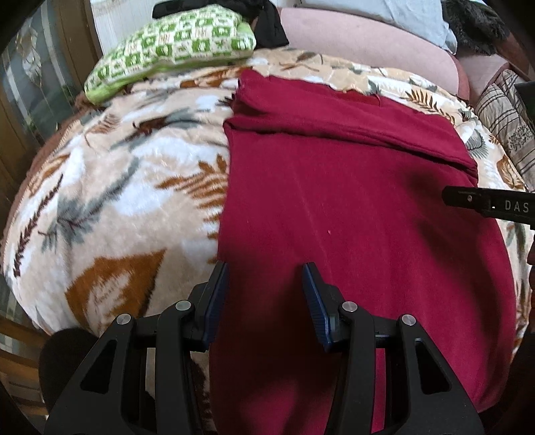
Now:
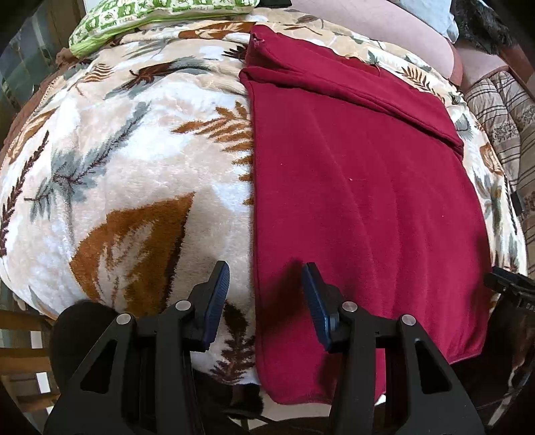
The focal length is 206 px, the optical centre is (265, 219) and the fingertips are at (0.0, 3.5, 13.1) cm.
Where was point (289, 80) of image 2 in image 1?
[269, 126]
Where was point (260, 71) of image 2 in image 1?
[239, 120]
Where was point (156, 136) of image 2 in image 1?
[140, 192]
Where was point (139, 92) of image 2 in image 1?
[137, 146]
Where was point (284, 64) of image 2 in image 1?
[264, 110]
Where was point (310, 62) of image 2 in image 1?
[298, 103]
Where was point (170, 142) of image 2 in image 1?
[152, 197]
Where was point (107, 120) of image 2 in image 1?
[107, 171]
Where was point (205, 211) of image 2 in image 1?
[173, 267]
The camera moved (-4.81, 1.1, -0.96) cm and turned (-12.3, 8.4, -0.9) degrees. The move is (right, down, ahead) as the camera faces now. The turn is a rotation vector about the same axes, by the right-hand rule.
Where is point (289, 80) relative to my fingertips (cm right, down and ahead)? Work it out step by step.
Match in image 1: (269, 126)
Lens distortion: too large to triangulate
Estimated depth ≈ 19.0 cm
Right of the camera ≈ 2.7 cm
Down from the camera ≈ -15.4 cm
From the fingertips = (right, down, depth) − fingertips = (2.7, -15.4, 19.0) − (0.0, 3.5, 13.1) = (2.7, -18.9, 5.9) cm
Is that point where the fingertips would close? no
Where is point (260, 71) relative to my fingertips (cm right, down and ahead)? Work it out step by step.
Match in image 1: (239, 120)
Lens distortion: large, but it has little effect on this depth
With the camera's turn undone = (239, 120) rotated by (12.3, -8.4, 0.9) degrees = (203, 53)
Disparity in x = 203 − 260 = -57 px
Pixels from centre = 203 − 265 = -62 px
Depth = (focal length × move right − pixels from centre × move ahead) / disparity = (206 × (-4.81) − (-62) × (-0.96)) / (-57) = (-990.86 − 59.52) / (-57) = -1050.38 / (-57) = 18.4 cm
Right of the camera ≈ -0.5 cm
Down from the camera ≈ -16.2 cm
From the fingertips = (right, down, depth) − fingertips = (-0.5, -16.2, 18.4) − (0.0, 3.5, 13.1) = (-0.5, -19.7, 5.3) cm
Is that point where the fingertips would close? no
